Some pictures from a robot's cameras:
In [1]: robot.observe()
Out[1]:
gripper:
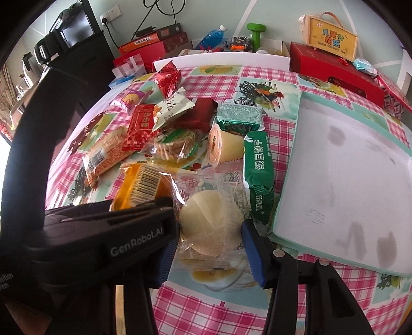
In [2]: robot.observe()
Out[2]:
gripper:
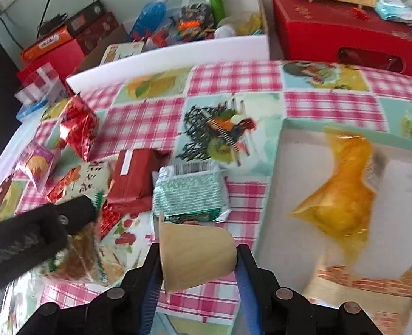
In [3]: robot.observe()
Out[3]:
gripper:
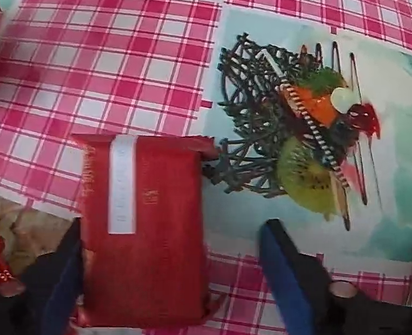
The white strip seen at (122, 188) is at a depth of 11 cm.
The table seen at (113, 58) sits 15 cm from the camera.
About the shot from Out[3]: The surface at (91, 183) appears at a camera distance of 11 cm.
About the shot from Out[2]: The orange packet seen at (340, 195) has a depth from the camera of 14 cm.
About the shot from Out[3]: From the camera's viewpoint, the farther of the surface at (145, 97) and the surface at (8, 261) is the surface at (145, 97).
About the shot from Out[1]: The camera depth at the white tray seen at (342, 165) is 15 cm.
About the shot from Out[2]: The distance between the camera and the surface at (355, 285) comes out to 11 cm.
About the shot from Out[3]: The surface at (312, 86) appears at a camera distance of 15 cm.
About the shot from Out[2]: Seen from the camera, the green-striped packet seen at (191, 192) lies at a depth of 19 cm.
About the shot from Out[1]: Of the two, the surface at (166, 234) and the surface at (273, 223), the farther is the surface at (273, 223).
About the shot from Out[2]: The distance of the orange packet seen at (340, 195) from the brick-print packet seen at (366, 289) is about 7 cm.
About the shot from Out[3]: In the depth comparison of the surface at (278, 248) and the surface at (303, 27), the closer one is the surface at (278, 248).
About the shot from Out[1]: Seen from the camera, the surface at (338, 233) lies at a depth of 12 cm.
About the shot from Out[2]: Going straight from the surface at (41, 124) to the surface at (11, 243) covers 43 cm.
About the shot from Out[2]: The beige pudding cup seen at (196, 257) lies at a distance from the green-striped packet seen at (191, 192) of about 9 cm.
